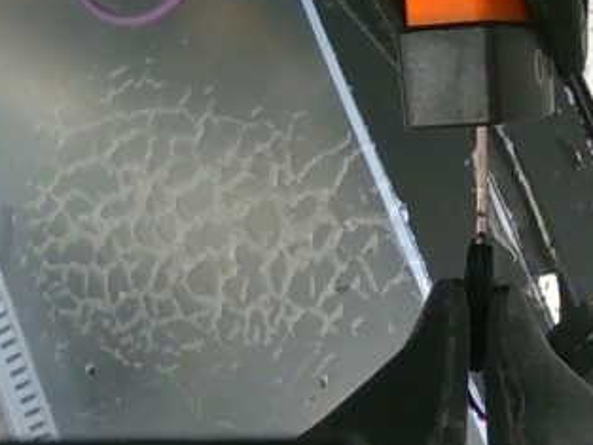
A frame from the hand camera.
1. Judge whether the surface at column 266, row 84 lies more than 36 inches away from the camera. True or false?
False.
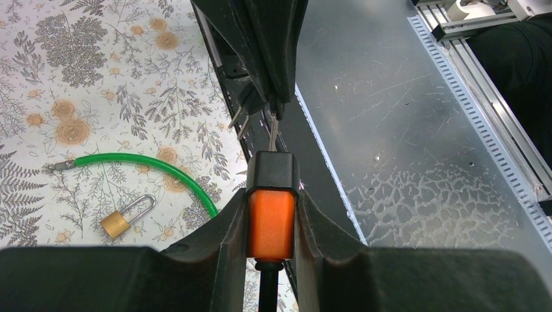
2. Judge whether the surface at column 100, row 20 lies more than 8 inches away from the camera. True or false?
True.
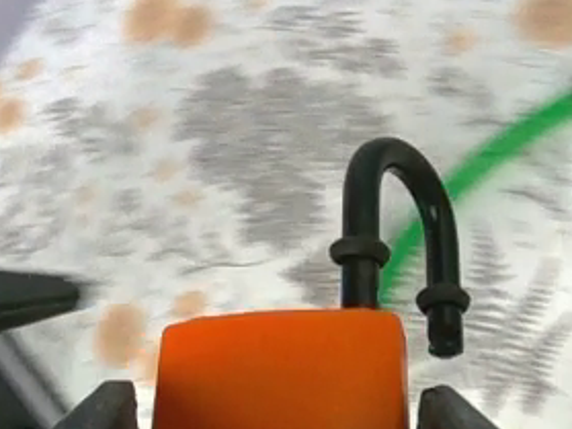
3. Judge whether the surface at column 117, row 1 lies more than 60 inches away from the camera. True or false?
False.
